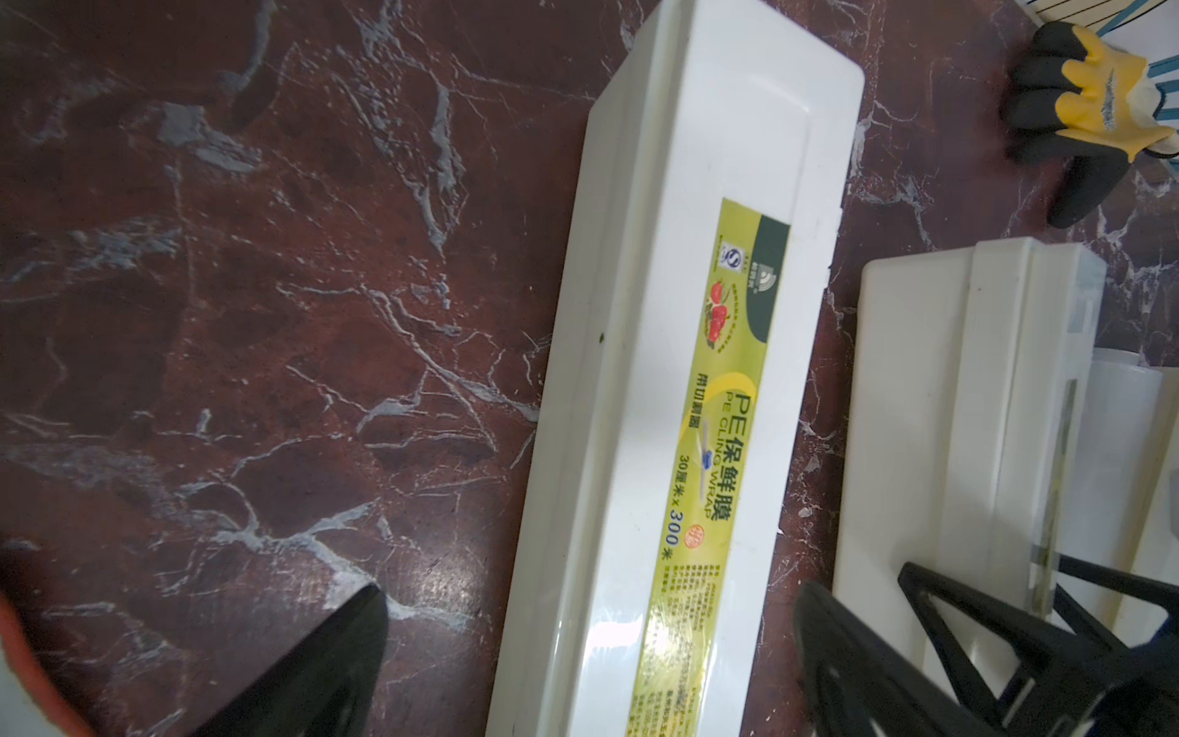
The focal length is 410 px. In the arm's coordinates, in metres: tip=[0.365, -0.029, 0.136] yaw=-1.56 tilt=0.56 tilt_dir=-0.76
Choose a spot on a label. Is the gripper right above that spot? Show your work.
Label: pixel (710, 459)
Spot straight below the gripper: (491, 460)
Offset right in the picture ≈ 0.056 m
Offset up in the picture ≈ 0.017 m
Picture right, in the arm's axes = (cos(yaw), sin(yaw)) = (cos(-1.56), sin(-1.56)) = (0.011, -1.000)
Picture up, in the arm's axes = (-sin(yaw), cos(yaw)) = (1.000, 0.011)
Move = offset right · picture right + offset up · picture up = 0.056 · (0.011, -1.000) + 0.017 · (1.000, 0.011) = (0.018, -0.056) m
Target = tip + move = (0.365, -0.029) + (0.018, -0.056) = (0.383, -0.085) m
Distance to move = √(0.018² + (-0.056)²) = 0.059 m
Lined up (within 0.02 m)? 0.059 ≥ 0.02, so no
